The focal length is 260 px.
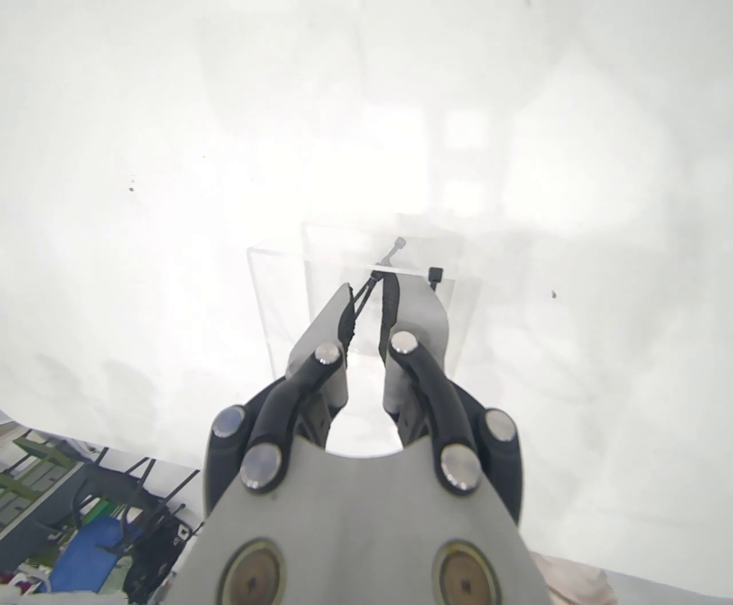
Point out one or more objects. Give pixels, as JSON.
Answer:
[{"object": "black zip tie", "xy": [358, 303]}, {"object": "clear acrylic stand", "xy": [268, 310]}]

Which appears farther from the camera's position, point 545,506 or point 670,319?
point 545,506

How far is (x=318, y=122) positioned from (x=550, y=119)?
0.291 feet

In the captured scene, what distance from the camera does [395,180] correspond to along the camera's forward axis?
0.11 m

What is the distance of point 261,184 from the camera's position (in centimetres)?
12.7

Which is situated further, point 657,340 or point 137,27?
point 657,340

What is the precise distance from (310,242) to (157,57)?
0.10m

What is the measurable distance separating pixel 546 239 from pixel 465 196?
0.133 feet

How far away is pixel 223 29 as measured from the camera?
0.320 ft

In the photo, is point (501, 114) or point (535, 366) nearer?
point (501, 114)

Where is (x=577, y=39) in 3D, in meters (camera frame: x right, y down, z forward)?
(0.060, -0.075, 0.079)

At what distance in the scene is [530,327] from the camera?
0.14 metres

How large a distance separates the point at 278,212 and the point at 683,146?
0.16 m

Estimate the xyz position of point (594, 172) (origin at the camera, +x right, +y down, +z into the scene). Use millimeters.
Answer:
(79, -42, 95)

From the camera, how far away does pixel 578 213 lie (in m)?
0.10

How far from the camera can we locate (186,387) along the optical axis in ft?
0.83

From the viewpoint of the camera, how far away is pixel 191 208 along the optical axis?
14.3cm

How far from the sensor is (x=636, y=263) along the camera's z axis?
108 millimetres
